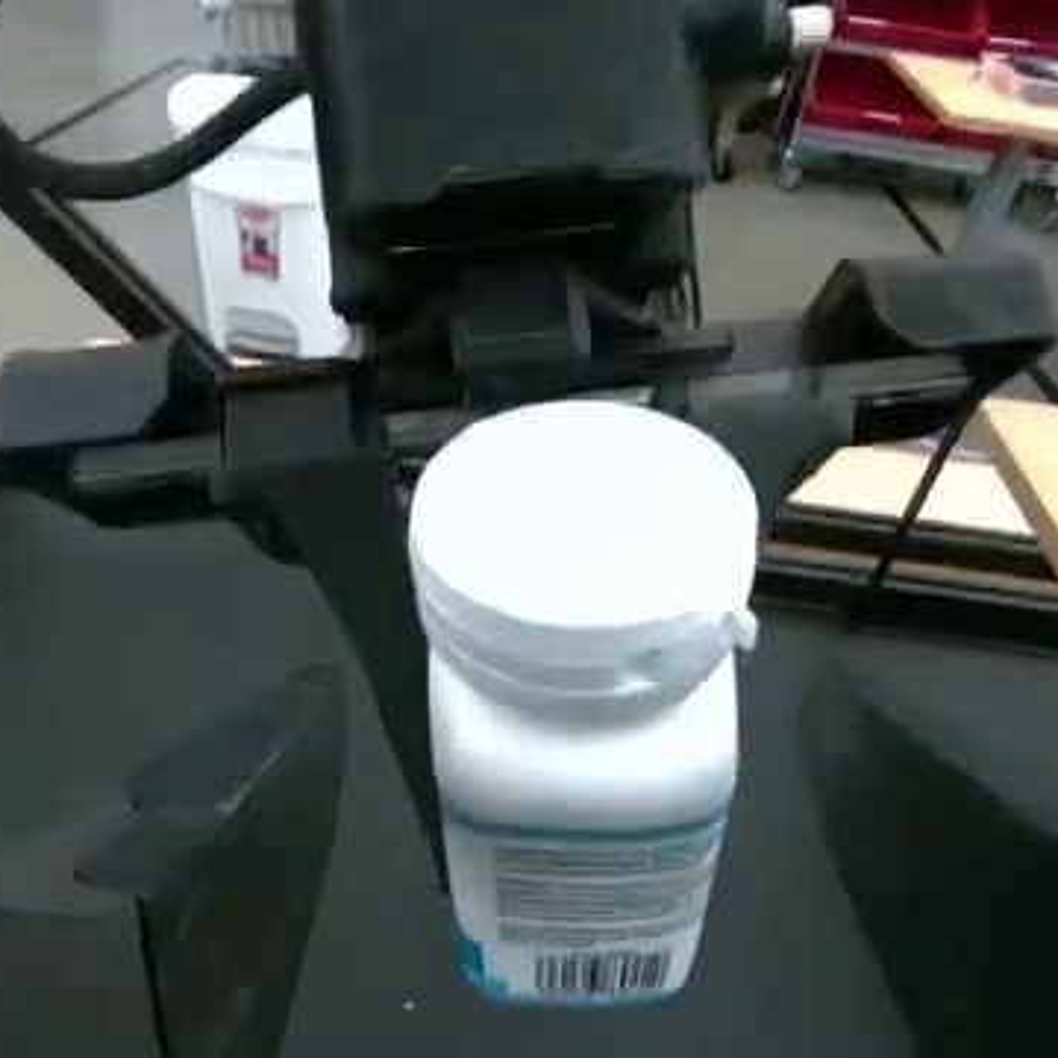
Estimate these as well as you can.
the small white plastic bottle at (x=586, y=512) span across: 3.6 centimetres
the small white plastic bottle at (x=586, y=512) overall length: 8.6 centimetres
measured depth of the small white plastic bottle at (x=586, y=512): 10.9 centimetres
